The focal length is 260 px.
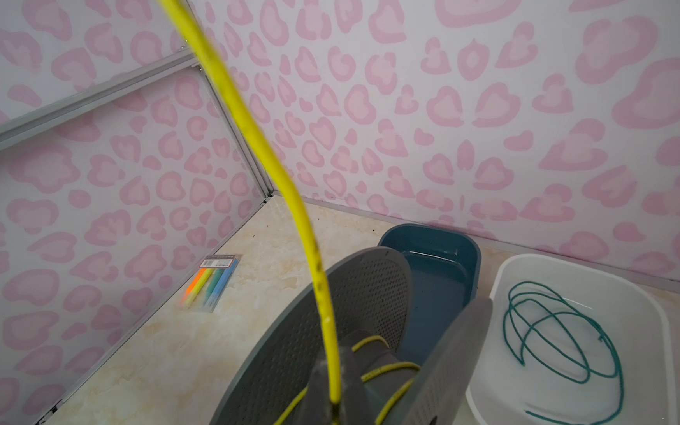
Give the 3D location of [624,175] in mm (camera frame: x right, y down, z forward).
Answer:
(379, -47, 361)

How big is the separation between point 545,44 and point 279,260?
0.566 meters

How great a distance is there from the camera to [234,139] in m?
0.761

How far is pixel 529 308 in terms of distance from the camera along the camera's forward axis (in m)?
0.398

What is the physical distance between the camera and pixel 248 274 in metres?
0.597

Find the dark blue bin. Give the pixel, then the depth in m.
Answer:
(431,234), 0.483 m

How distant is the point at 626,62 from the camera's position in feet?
0.988

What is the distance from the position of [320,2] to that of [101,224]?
0.608m

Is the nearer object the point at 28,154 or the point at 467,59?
the point at 467,59

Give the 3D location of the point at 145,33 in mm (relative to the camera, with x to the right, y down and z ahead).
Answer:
(-418, -360, 549)

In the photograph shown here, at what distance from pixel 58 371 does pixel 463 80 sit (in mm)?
934

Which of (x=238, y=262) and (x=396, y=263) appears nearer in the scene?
(x=396, y=263)

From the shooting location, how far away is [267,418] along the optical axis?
13.4 cm

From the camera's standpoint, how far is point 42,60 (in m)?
0.442

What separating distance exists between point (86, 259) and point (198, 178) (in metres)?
0.284

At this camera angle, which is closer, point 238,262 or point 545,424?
point 545,424

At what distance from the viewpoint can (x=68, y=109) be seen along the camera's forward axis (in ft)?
1.495

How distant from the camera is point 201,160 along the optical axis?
2.282ft

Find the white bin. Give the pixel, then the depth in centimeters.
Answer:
(566, 267), 37.4 centimeters

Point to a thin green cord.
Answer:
[560, 334]
